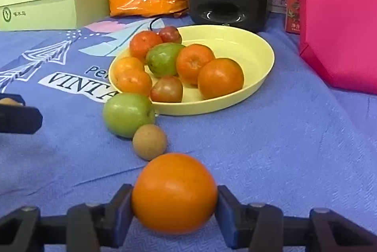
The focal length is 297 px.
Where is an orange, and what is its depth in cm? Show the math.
Location: (174, 193)
Opposite edges: (164, 233), (186, 154)
Span in the image = √((186 − 164)² + (233 − 154)²) = 82 px
Physical span ≈ 3.5 cm
Depth = focal length × physical span / span in the image = 297 × 3.5 / 82 = 12.7 cm
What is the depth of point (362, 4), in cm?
24.9
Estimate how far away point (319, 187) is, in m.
0.182
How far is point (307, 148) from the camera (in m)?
0.214
